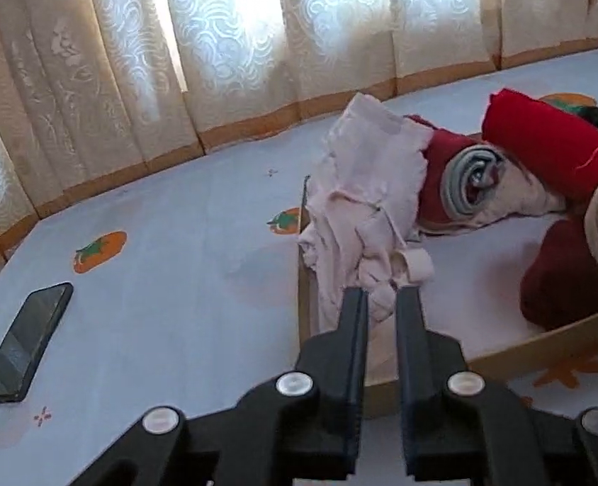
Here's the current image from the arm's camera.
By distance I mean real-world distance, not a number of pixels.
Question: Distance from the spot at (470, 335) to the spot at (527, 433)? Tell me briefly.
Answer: 7.2 in

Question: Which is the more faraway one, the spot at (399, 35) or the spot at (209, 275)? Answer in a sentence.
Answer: The spot at (399, 35) is more distant.

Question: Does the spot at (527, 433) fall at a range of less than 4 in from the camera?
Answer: yes

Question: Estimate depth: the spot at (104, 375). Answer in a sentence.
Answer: It's roughly 11.9 in from the lens.

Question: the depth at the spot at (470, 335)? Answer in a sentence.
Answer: It's 9.2 in away.

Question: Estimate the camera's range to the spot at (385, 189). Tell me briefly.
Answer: Roughly 10.3 in from the viewpoint.

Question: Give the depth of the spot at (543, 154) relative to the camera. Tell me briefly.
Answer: 10.1 in from the camera.

